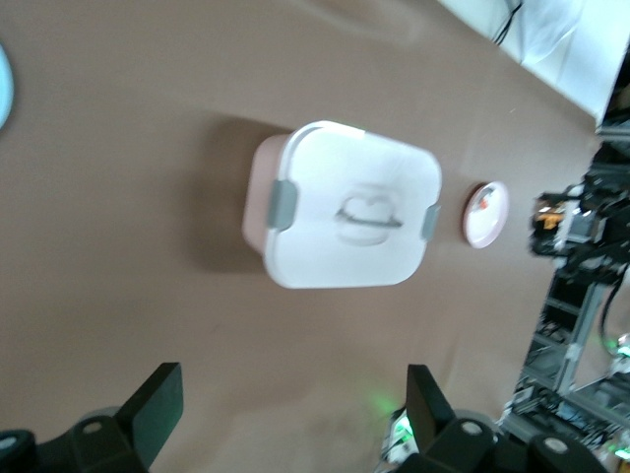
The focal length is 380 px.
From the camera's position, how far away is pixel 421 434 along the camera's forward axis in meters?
0.13

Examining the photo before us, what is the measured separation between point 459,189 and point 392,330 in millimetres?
397

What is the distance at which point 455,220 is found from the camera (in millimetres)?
1000

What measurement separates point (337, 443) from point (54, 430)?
2.092 ft

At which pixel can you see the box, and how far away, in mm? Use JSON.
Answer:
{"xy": [325, 177], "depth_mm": 533}

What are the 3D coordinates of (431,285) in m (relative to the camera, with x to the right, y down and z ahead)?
(0.302, 0.118, 1.015)

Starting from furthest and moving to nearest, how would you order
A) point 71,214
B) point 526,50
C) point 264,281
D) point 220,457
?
point 526,50, point 220,457, point 264,281, point 71,214

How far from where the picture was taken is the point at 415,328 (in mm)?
1025

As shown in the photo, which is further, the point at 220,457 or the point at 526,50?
the point at 526,50

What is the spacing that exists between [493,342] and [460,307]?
0.31 metres

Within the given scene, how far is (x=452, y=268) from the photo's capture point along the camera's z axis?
105.0 cm

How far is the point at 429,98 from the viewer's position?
0.82m

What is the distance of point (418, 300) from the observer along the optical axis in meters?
1.00

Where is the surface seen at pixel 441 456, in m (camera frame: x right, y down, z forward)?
(0.030, 0.052, 0.091)

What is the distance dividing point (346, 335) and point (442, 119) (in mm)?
538

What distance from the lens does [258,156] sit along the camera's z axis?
60.3 centimetres

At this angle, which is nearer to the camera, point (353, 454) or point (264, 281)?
point (264, 281)

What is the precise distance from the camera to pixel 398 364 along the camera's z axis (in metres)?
1.02
